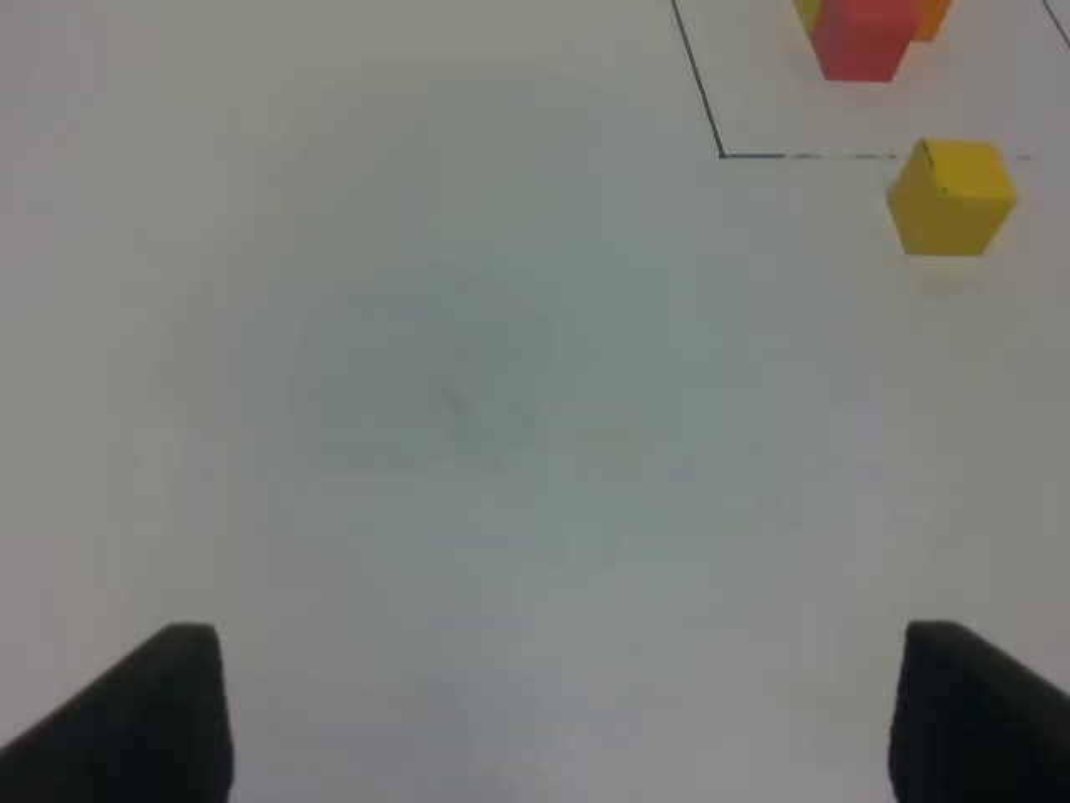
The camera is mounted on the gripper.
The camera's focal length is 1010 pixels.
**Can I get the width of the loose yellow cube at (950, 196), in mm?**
61

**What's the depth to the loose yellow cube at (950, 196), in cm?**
46.8

